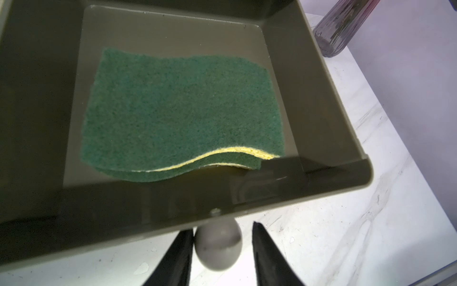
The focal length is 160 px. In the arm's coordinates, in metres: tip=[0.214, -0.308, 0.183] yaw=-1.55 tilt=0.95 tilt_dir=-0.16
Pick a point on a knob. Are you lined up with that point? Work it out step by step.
Knob: pixel (219, 245)
Going straight down, the gripper lands at: (224, 231)
Offset right in the picture ≈ -0.006 m
Offset up in the picture ≈ -0.005 m
Picture right, in the arm's axes = (cos(yaw), sin(yaw)) = (cos(-1.55), sin(-1.55)) = (0.021, -1.000)
Picture up, in the arm's axes = (-sin(yaw), cos(yaw)) = (1.000, 0.021)
Move = offset right × picture right + offset up × picture up = -0.006 × (0.021, -1.000) + (-0.005) × (1.000, 0.021) = (-0.005, 0.006) m
New position = tip + move = (0.214, -0.308) + (-0.005, 0.006) = (0.209, -0.302) m
Length of the move = √((-0.005)² + 0.006²) = 0.008 m
Lined up (within 0.02 m)? 0.008 < 0.02, so yes
